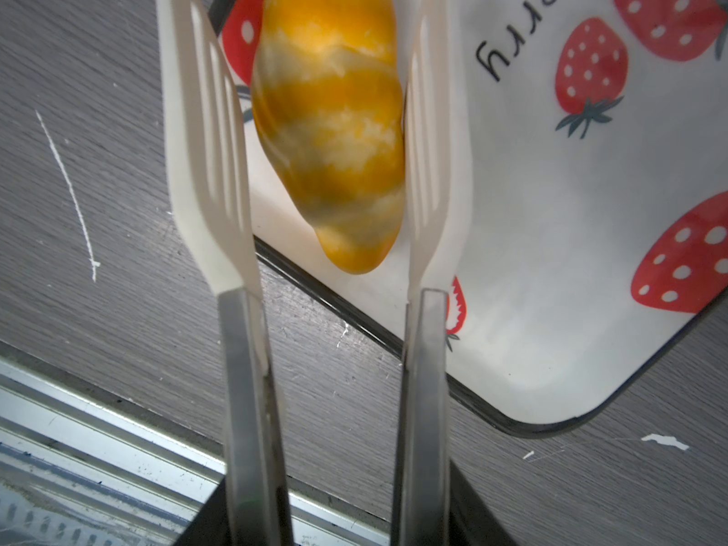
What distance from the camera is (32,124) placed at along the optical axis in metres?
0.14

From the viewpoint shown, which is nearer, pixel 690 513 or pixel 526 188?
pixel 526 188

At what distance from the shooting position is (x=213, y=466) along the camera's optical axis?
199 millimetres

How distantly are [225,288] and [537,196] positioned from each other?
0.507 feet

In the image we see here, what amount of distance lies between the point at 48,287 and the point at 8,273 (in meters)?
0.02

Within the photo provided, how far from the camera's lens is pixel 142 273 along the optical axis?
16.1 centimetres

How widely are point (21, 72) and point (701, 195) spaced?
330mm

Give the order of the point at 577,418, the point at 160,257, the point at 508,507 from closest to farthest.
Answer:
the point at 160,257, the point at 577,418, the point at 508,507

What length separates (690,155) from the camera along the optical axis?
15.9 centimetres

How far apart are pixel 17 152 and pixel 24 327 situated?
0.304ft

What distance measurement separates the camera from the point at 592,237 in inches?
6.61

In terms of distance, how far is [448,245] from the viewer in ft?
0.24

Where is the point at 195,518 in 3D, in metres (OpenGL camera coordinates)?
(-0.035, -0.048, -0.061)

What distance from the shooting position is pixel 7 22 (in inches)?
4.92

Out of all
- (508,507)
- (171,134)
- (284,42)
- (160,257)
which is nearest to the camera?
(171,134)

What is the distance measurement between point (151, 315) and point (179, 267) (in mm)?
34

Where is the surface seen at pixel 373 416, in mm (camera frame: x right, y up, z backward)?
(5, -86, -196)

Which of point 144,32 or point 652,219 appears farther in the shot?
point 652,219

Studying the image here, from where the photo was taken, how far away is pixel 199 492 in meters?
0.20

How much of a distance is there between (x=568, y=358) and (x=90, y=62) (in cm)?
28.4

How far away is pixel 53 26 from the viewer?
12.7 cm

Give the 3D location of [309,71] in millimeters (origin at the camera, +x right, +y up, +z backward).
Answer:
(-19, 64, -104)

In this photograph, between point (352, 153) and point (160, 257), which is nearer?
point (352, 153)
